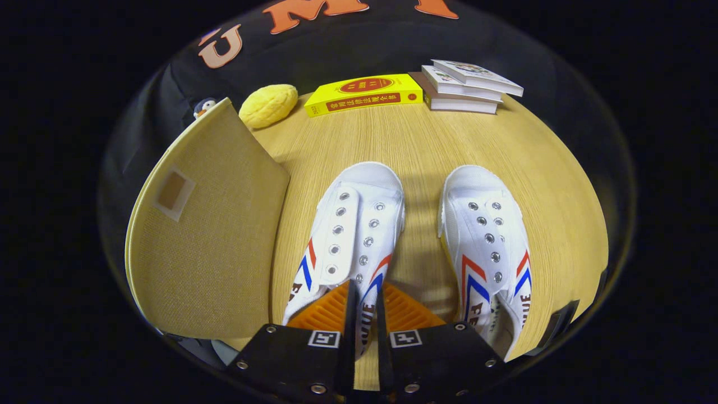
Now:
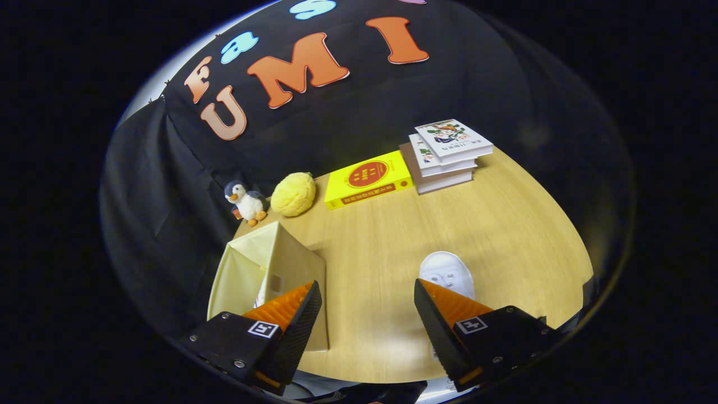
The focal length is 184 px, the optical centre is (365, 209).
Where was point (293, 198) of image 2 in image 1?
[266, 102]
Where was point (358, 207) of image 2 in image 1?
[346, 114]
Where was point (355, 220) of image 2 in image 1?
[340, 128]
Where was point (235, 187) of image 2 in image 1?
[206, 103]
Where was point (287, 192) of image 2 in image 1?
[261, 97]
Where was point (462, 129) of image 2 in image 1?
[486, 71]
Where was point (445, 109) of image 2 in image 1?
[464, 58]
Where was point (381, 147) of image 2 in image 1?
[385, 73]
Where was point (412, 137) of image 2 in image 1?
[426, 66]
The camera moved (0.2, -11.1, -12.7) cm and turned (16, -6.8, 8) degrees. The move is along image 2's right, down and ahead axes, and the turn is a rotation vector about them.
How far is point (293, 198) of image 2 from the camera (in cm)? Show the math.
In image 1: (266, 102)
Lens distortion: too large to triangulate
Depth: about 55.3 cm
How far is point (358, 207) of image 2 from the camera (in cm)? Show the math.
In image 1: (346, 114)
Lens distortion: too large to triangulate
Depth: about 51.7 cm
